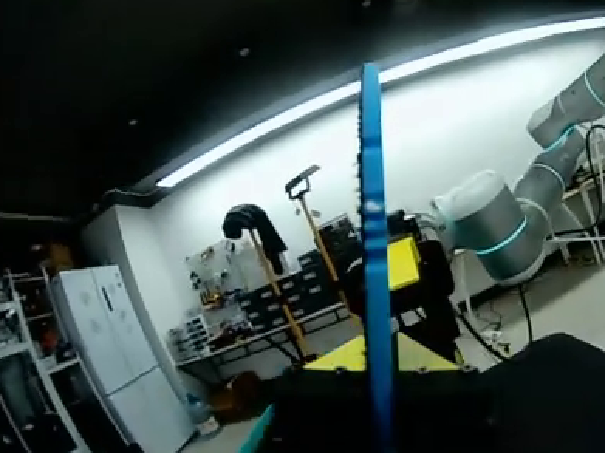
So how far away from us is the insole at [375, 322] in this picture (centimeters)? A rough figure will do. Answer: 8 centimeters
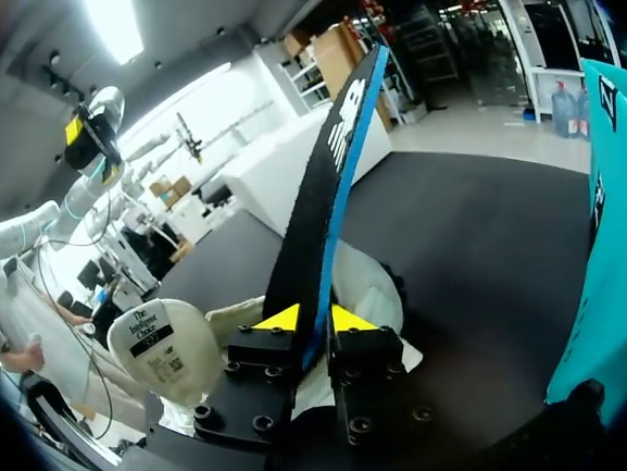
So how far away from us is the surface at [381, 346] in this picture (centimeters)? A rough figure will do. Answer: 8 centimeters
